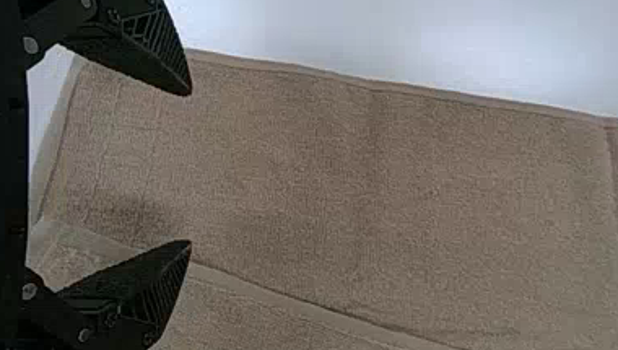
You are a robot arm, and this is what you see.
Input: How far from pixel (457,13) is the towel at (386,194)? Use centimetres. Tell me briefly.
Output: It's about 17.3 cm.
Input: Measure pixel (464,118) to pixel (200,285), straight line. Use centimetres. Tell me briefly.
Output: Close to 22.3 cm.
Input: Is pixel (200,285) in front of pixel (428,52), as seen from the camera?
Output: Yes.
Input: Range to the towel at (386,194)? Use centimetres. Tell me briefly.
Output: Depth: 24.6 cm.
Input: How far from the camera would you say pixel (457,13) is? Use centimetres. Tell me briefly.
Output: The depth is 29.1 cm.
